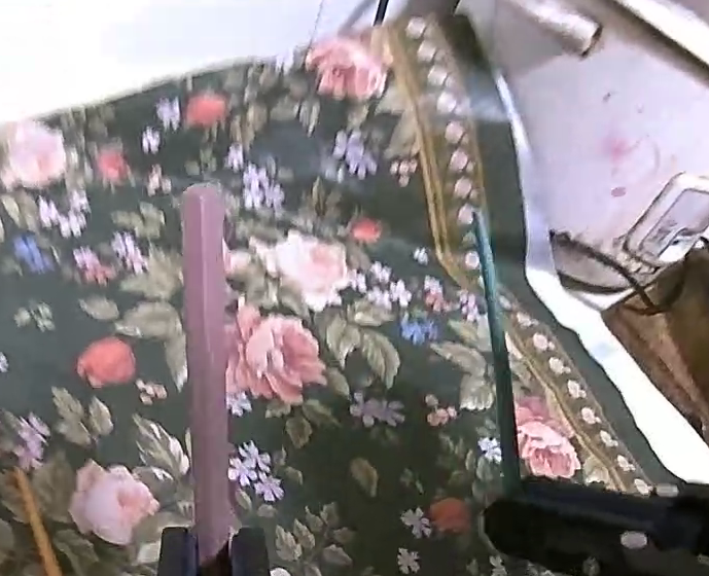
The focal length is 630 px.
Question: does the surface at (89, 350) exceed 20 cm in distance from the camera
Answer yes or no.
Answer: Yes.

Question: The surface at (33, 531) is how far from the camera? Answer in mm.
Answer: About 204 mm.

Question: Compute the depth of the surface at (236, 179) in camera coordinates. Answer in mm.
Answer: About 375 mm.

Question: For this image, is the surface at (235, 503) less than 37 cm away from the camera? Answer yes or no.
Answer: Yes.

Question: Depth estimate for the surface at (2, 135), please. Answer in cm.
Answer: About 31.2 cm.

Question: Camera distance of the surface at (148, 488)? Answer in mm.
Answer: About 237 mm.

